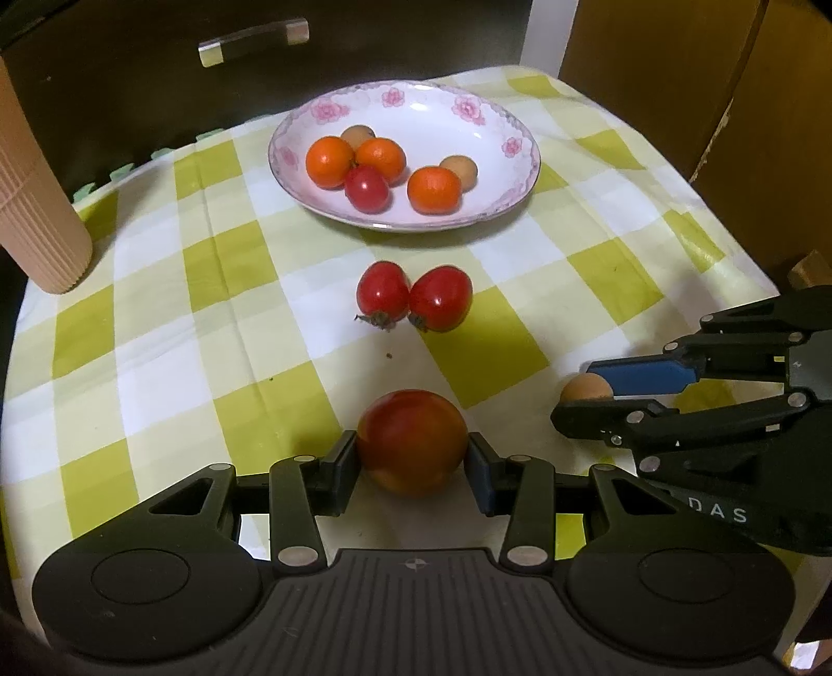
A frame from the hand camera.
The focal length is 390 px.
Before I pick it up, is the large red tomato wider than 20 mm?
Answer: yes
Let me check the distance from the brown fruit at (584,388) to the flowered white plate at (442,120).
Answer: Approximately 239 mm.
